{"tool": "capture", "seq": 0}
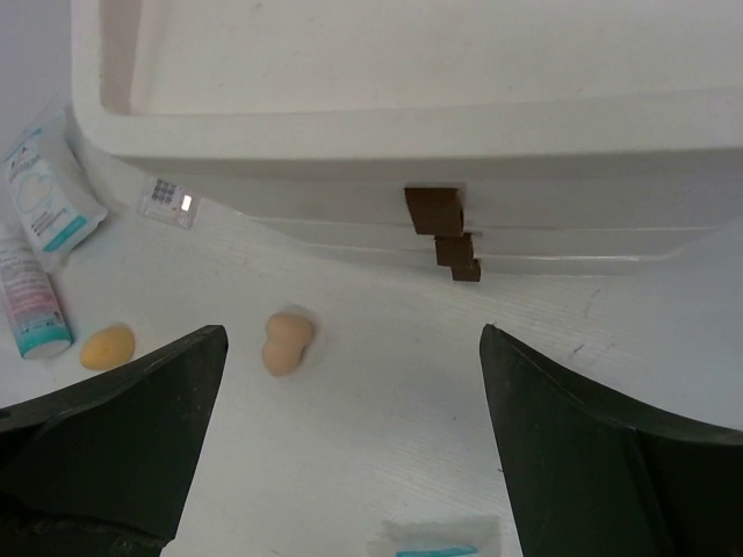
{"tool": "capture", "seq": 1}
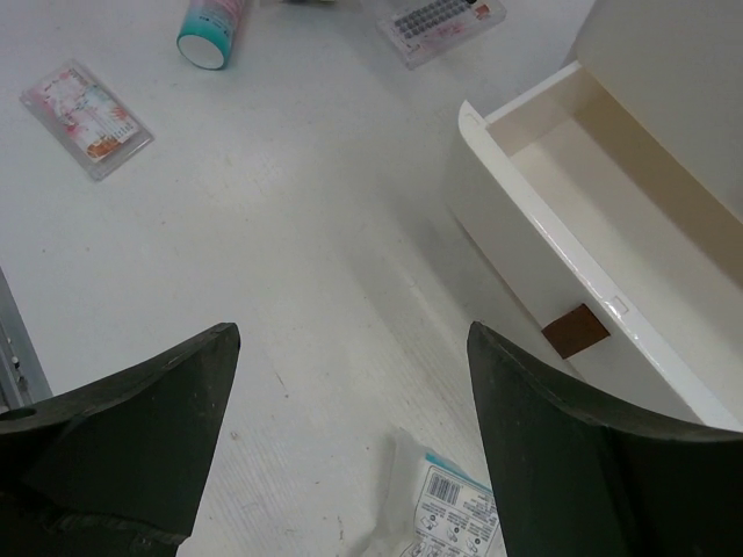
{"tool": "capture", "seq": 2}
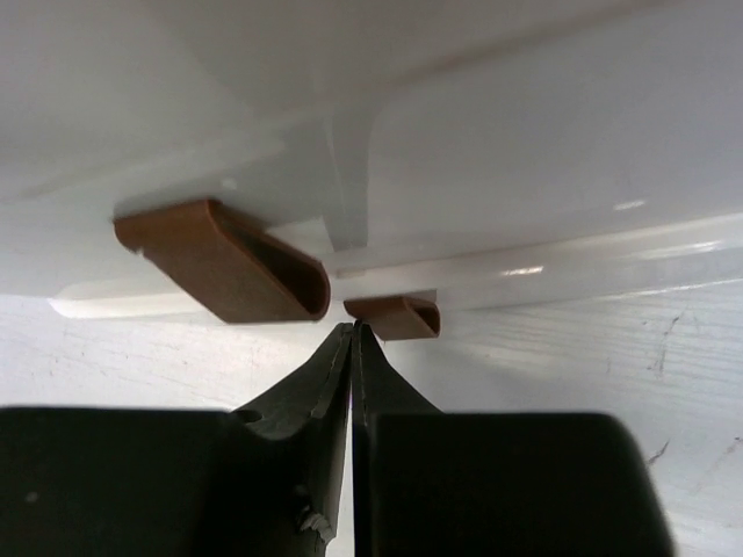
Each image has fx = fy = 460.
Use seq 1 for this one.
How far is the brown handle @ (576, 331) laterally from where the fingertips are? 113 mm right
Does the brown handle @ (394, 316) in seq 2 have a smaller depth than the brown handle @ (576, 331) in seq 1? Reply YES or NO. YES
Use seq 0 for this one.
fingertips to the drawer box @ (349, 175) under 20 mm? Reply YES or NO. NO
